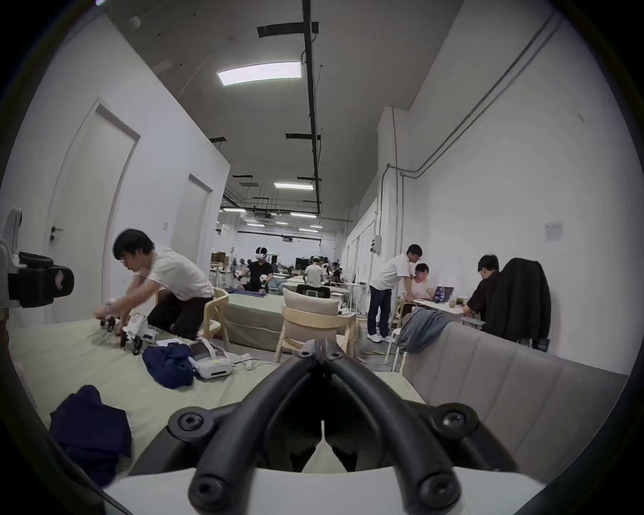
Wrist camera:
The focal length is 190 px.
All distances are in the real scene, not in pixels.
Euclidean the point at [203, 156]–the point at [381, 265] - 13.1 ft
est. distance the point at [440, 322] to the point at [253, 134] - 23.1 ft
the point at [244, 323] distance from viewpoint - 6.2 ft
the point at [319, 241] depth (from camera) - 26.8 ft
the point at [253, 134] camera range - 17.5 ft
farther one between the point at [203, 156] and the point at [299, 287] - the point at [299, 287]
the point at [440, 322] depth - 2.1 ft
